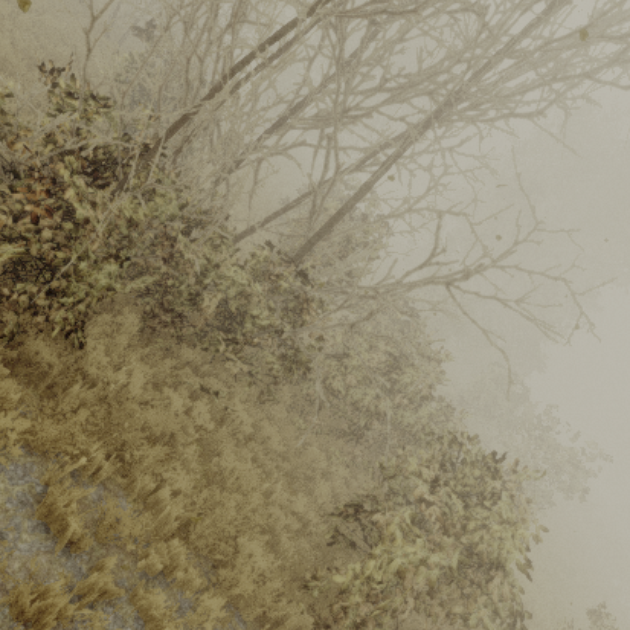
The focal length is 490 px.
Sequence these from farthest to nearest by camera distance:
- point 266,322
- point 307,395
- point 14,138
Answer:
point 307,395, point 266,322, point 14,138

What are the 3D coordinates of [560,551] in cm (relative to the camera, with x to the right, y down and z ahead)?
(1038, 1001, 1945)

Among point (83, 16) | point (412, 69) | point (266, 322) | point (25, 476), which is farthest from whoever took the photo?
point (412, 69)

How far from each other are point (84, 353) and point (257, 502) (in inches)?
113

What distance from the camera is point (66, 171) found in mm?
4984

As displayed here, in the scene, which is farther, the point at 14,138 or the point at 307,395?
the point at 307,395

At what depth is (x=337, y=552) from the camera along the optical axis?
7.23 m

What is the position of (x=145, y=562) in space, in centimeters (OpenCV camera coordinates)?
(-166, 246, 481)

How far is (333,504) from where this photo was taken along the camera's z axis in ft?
28.7

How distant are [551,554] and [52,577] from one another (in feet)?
64.2

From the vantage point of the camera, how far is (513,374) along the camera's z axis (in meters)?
21.2

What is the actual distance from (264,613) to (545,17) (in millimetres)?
8336

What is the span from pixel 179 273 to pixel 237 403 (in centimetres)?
218

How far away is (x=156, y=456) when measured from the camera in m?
5.80

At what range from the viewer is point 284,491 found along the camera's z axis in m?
7.61

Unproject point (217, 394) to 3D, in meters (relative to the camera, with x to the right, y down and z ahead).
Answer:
(-1.51, 1.27, 7.71)

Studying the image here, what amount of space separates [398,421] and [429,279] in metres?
3.19

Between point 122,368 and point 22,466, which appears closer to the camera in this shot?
point 22,466

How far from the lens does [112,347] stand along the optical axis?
21.3 feet

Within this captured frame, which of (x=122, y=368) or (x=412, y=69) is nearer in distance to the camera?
(x=122, y=368)

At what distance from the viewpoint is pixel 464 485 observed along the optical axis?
7.17 meters

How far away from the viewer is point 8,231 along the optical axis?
542 cm
